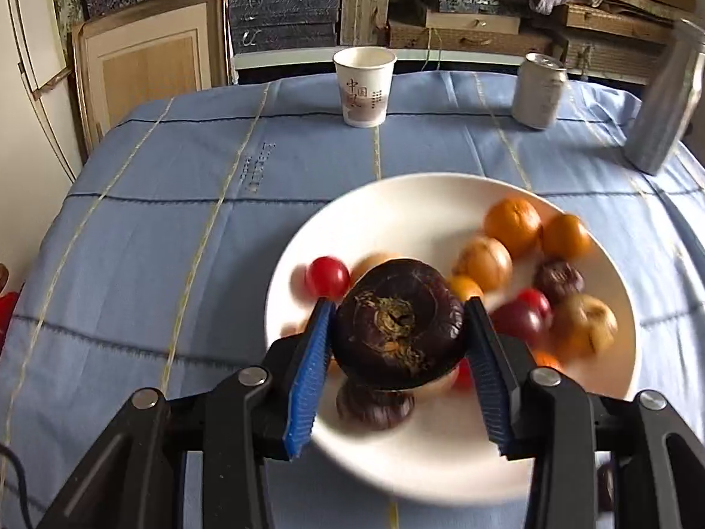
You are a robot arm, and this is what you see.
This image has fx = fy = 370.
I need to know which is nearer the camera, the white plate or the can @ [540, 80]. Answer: the white plate
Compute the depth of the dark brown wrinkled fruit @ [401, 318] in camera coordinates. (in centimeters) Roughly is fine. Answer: around 11 cm
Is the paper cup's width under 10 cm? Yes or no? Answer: yes
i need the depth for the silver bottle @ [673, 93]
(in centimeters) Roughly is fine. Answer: around 34 cm
